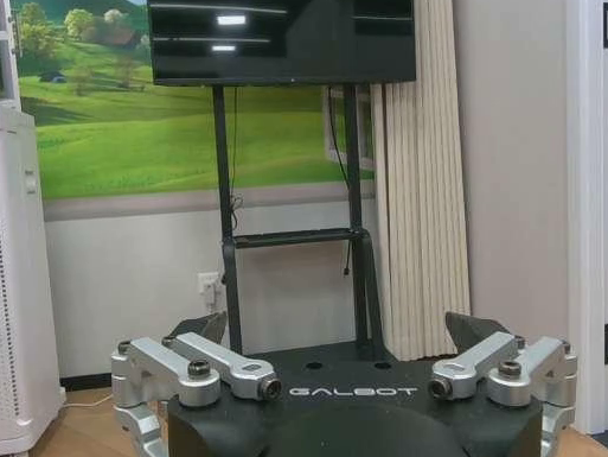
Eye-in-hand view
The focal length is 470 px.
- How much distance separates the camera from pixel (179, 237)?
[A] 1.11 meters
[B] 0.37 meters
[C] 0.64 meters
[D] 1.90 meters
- D
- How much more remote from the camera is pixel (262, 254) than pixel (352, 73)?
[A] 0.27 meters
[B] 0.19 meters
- A
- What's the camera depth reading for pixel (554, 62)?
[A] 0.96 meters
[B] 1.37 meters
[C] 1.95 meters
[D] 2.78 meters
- B
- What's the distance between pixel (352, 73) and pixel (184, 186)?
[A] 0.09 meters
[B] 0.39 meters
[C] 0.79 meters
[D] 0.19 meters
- C
